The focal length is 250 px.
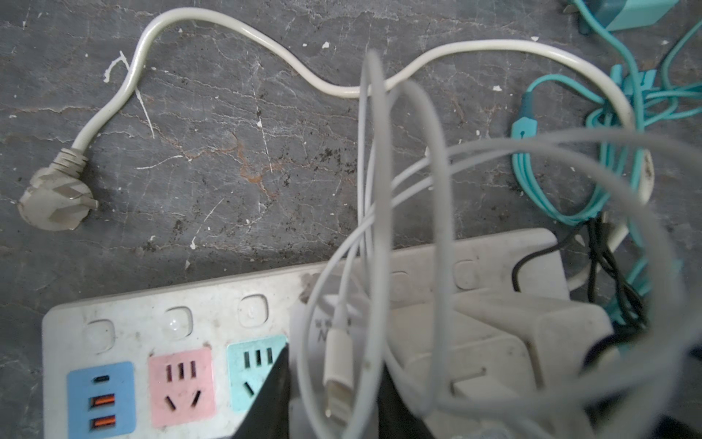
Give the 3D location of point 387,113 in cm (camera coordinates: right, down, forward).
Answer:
(3.7, -7.2, 17.9)

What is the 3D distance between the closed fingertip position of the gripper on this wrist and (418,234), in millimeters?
110

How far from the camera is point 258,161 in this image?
179 millimetres

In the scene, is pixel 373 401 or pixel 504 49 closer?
pixel 373 401

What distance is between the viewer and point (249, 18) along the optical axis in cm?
19.1

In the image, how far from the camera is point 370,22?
0.194 m

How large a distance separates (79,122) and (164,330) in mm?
160

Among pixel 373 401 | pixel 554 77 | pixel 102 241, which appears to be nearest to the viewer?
pixel 373 401

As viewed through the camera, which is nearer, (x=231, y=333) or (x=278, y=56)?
(x=231, y=333)

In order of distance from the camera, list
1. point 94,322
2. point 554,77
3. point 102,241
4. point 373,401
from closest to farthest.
point 373,401, point 94,322, point 102,241, point 554,77

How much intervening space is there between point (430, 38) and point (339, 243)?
0.554 ft

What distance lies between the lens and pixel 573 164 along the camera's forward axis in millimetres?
185

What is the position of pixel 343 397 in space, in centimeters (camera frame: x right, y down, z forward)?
(0.2, 4.7, 6.9)

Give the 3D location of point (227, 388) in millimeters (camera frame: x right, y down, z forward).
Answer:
(-59, 86, 133)

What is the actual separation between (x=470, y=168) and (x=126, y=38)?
27.5 cm

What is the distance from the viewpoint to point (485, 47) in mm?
193

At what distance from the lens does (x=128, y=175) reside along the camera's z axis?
175 millimetres

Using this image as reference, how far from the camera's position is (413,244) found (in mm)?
176

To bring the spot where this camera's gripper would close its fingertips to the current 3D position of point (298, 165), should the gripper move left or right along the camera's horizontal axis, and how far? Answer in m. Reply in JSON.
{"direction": "left", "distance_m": 0.026}

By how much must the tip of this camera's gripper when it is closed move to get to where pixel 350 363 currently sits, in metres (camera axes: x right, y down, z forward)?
(0.005, -0.011, -0.022)

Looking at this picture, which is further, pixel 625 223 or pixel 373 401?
pixel 625 223

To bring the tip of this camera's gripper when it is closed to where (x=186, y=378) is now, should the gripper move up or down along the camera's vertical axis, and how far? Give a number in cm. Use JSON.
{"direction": "down", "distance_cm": 3.0}

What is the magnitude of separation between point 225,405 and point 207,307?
0.163ft

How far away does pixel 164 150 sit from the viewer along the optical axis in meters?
0.178

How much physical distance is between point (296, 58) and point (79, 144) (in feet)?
0.529

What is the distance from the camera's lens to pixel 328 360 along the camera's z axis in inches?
2.89

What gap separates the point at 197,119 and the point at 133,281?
0.115 m
